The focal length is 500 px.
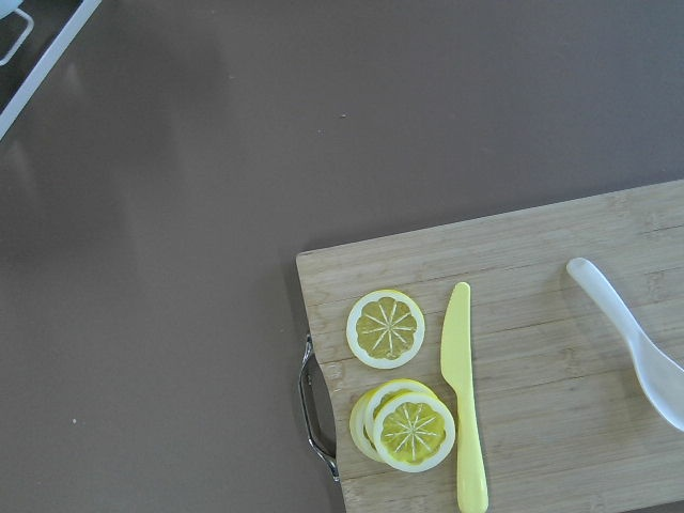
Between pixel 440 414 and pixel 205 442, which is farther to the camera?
pixel 205 442

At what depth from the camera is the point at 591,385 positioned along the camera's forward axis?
1.235 feet

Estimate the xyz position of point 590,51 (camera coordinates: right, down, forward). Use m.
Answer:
(0.194, -0.163, 0.389)

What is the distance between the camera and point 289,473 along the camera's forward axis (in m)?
0.39

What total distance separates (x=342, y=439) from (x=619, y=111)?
33.1 cm

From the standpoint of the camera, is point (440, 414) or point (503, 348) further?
point (503, 348)

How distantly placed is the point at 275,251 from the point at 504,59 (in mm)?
234

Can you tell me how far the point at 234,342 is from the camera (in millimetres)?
386

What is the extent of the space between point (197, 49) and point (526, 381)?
36.0 cm

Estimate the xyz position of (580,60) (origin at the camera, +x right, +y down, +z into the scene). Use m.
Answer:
(0.187, -0.156, 0.389)

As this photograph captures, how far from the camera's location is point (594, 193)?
1.283ft

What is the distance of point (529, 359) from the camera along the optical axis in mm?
376

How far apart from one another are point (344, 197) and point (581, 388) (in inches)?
9.13

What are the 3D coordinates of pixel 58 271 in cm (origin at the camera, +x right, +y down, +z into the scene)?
(-22.0, 1.0, 38.5)

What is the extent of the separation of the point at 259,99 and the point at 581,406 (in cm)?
34.1

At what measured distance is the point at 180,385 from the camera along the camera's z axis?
0.39m

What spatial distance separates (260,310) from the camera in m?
0.39

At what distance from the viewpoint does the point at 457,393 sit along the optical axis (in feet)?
1.18

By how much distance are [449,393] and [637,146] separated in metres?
0.24

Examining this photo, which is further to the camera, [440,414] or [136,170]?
[136,170]

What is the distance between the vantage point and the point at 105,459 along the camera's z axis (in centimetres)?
38.3
